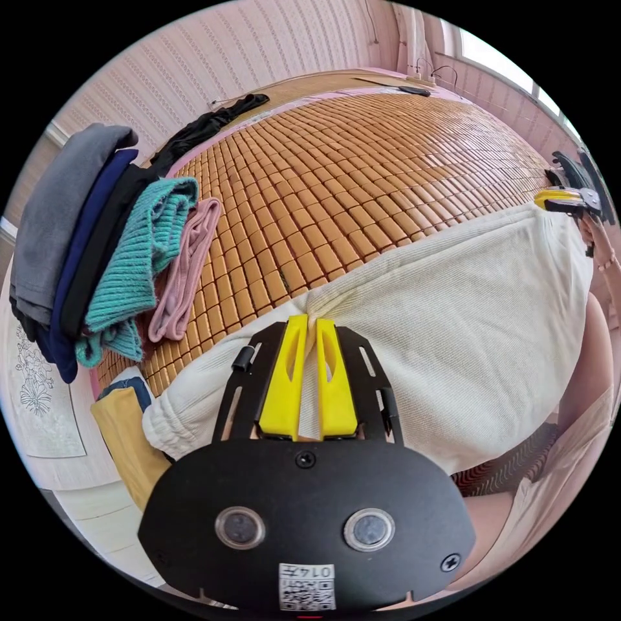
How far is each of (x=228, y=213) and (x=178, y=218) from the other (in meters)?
0.104

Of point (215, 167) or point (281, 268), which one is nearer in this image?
point (281, 268)

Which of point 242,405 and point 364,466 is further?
point 242,405

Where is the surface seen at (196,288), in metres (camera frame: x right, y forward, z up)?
(-0.160, 0.221, 0.040)

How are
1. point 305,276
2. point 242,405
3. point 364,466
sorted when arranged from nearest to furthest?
point 364,466, point 242,405, point 305,276

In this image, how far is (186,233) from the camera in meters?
0.200

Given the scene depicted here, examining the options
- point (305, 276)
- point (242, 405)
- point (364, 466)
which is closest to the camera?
point (364, 466)

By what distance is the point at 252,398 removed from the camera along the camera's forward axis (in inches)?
2.71

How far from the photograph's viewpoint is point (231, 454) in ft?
0.148

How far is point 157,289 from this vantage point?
184 mm

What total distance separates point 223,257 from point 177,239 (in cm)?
7.3

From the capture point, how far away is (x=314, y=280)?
0.625 ft

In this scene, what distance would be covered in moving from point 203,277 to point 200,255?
32mm

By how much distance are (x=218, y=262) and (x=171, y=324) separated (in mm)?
104

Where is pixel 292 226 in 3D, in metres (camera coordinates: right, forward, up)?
(-0.026, 0.214, 0.115)

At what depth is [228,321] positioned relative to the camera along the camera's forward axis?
0.201 meters

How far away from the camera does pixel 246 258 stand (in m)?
0.218

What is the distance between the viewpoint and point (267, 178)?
9.62 inches

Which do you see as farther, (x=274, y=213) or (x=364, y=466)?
(x=274, y=213)

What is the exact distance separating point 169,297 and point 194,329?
59mm

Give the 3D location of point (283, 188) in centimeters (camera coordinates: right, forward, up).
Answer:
(-4.3, 23.1, 19.2)

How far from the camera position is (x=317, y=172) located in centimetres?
23.1

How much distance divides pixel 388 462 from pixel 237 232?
28.2cm
